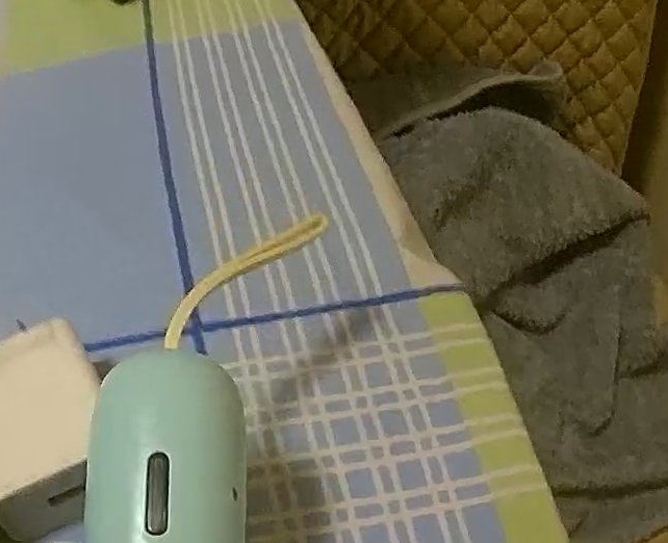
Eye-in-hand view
**What's the depth of pixel (397, 460) in this frame?**
approx. 22.4 cm

**Need the closer of pixel (447, 522) and pixel (160, 66) to the camera.**
pixel (447, 522)

**I'd like the distance from the camera to pixel (253, 105).**
approx. 33.0 cm

**So is pixel (23, 133) further from the camera than 73 cm, would you say? True or false?**
false

**how much further back is pixel (560, 404) compared to pixel (82, 210)**
approx. 27.6 cm

**how far is it pixel (560, 404) to pixel (23, 133)**
approx. 42.2 cm

